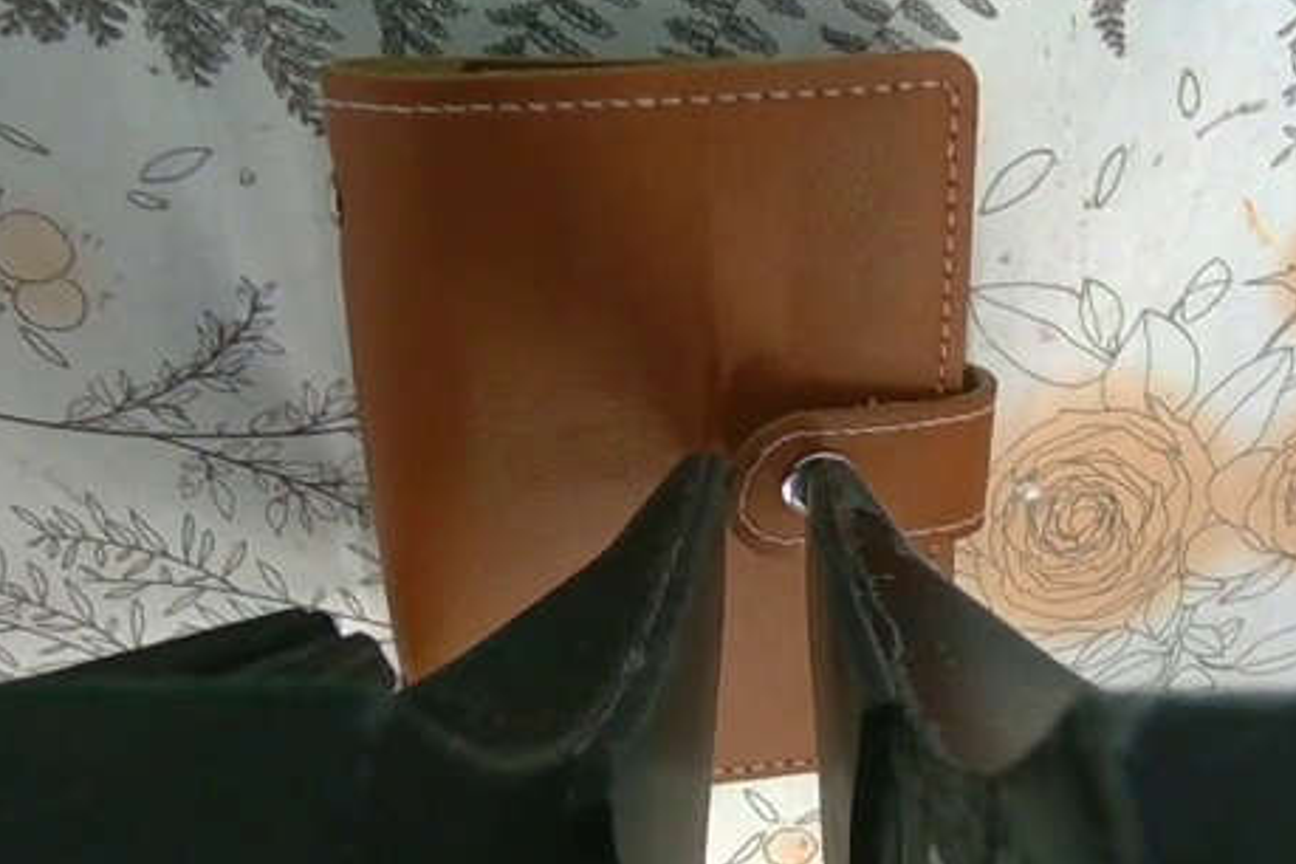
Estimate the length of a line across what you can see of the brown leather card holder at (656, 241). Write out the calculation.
Actual span ≈ 8.1 cm
Edges: (363, 423), (990, 410)
Apparent span = √((990 − 363)² + (423 − 410)²) = 627 px
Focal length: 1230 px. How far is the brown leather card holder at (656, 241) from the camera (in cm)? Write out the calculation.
Distance = focal length × actual span / apparent span = 1230 × 8.1 / 627 = 15.9 cm
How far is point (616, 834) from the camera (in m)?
0.071
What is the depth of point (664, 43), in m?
0.154
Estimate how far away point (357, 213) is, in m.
0.142
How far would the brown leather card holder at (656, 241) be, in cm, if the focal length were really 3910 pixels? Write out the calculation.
Distance = focal length × actual span / apparent span = 3910 × 8.1 / 627 = 50.5 cm
